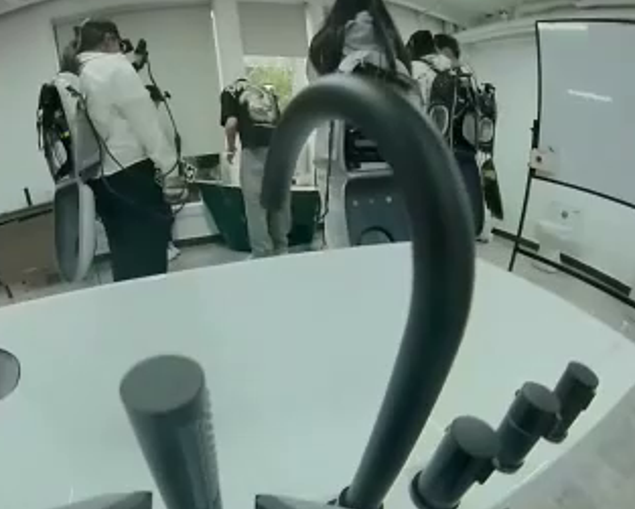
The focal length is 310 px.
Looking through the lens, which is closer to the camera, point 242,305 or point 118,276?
point 242,305

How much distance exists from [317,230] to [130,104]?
2397mm

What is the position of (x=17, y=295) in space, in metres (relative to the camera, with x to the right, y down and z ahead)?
(-2.548, 0.177, 1.826)

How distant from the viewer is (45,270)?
1938 millimetres

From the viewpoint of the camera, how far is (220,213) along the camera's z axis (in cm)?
269.4

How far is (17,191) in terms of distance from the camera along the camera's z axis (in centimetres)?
199.5

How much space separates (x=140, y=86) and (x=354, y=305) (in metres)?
1.076

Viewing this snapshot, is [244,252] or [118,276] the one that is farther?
[244,252]

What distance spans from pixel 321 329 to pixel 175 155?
2.742 feet

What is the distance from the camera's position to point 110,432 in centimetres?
50.9

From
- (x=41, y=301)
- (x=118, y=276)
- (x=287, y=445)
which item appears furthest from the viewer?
(x=118, y=276)

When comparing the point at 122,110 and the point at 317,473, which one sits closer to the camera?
the point at 317,473

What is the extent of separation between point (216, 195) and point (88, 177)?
1638 mm

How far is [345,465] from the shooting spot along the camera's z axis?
71.7cm

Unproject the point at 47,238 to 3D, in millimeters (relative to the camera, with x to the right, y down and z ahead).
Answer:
(-2100, -281, 1891)

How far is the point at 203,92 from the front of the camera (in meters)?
2.867

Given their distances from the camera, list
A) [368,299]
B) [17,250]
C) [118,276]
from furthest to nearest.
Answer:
[17,250] > [118,276] > [368,299]

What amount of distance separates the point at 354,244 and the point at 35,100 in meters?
2.924

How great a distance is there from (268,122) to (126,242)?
4.140 feet

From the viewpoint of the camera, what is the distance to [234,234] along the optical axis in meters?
2.749

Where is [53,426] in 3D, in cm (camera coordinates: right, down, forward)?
(-58.3, 36.9, 43.9)

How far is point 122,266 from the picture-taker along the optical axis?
1194mm

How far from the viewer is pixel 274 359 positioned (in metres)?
0.813
